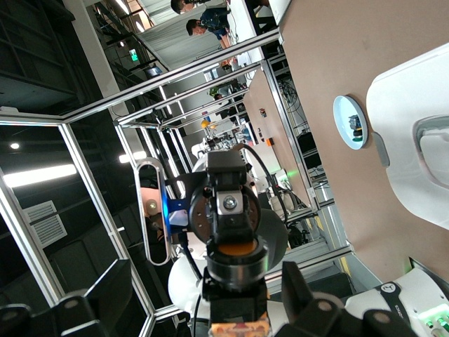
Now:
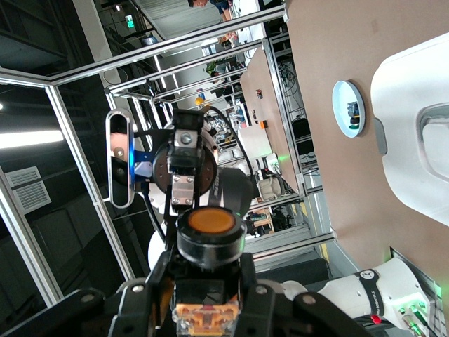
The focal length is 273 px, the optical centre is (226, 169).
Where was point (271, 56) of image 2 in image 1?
[270, 76]
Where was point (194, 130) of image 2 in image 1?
moved
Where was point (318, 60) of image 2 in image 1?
[316, 78]
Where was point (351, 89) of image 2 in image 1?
[351, 103]
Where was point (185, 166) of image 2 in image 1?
moved
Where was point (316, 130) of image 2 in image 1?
[321, 144]
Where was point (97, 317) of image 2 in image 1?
on the gripper
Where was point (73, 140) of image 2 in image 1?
[86, 172]
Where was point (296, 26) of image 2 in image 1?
[291, 47]
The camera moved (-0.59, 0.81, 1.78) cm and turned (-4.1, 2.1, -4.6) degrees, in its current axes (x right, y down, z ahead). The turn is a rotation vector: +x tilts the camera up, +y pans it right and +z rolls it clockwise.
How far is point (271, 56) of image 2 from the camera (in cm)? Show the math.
Match in image 1: (270, 76)
Lens distortion: small
With the camera's turn undone = (270, 76) rotated by (4.1, -2.1, 4.6) degrees = (269, 58)
Shift in x = 269 - 271 = -2 px, too small to triangulate
Depth ≈ 186.5 cm
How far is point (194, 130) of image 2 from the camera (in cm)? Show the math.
Match in image 1: it moved, so can't triangulate
Depth ≈ 21.7 cm
